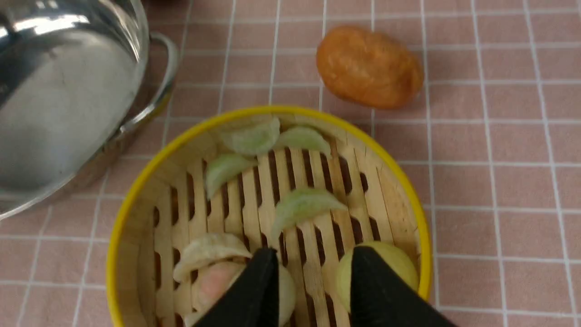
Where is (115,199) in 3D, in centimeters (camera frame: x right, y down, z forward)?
(-16.3, 2.6, 36.9)

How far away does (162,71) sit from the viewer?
41.3cm

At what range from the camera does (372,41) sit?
333 millimetres

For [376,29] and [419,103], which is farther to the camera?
[376,29]

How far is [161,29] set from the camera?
0.434m

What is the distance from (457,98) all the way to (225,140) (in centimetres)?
20.6

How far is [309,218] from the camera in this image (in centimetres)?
31.7

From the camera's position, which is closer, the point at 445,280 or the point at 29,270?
the point at 445,280

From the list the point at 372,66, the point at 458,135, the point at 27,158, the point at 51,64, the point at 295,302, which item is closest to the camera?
the point at 295,302

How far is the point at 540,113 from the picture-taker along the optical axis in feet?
1.158

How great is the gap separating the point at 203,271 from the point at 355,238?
0.387 feet

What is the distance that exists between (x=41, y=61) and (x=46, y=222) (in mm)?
183

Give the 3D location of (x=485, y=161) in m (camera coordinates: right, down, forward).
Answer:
(0.155, -0.008, 0.344)

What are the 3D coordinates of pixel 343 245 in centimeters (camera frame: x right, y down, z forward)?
(3.4, 5.6, 31.0)

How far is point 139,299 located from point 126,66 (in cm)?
23.5

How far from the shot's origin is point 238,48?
1.357ft

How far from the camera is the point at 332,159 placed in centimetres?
33.3

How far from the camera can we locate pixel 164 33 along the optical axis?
43.1 cm

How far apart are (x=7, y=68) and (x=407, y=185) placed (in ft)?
1.434

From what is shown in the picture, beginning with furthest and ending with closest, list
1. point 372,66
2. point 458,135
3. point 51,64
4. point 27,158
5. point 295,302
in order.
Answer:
1. point 51,64
2. point 27,158
3. point 458,135
4. point 372,66
5. point 295,302

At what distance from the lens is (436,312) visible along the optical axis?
0.081m

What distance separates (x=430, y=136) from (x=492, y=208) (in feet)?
0.254

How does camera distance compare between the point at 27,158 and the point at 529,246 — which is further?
the point at 27,158
